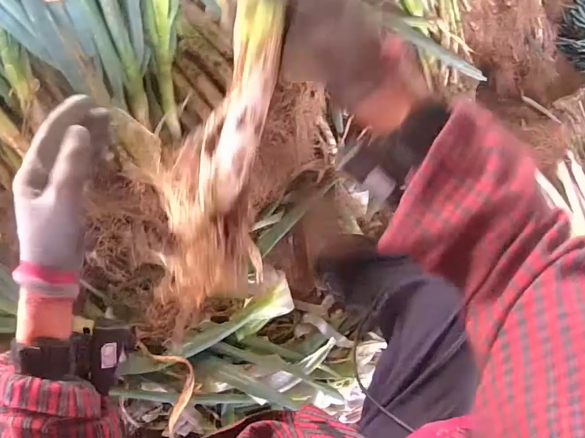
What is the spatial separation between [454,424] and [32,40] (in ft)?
2.578

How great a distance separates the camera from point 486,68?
1267 mm

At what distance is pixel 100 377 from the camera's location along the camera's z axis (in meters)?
0.315

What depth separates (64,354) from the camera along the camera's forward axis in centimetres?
28.7

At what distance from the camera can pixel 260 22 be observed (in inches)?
10.85

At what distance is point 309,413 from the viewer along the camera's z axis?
58.9 cm

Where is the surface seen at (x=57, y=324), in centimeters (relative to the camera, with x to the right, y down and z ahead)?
(-18.2, 8.8, 28.6)

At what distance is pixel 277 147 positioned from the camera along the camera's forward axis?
77.4 centimetres

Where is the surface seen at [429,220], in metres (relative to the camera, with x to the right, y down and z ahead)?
(0.105, 0.003, 0.305)

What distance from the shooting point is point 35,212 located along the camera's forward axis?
0.893ft

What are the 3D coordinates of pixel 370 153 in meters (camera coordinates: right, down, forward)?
(0.062, -0.050, 0.322)

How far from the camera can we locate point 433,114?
0.318 meters

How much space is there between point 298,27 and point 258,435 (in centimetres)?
47.2

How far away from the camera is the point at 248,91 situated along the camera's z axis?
1.028 ft
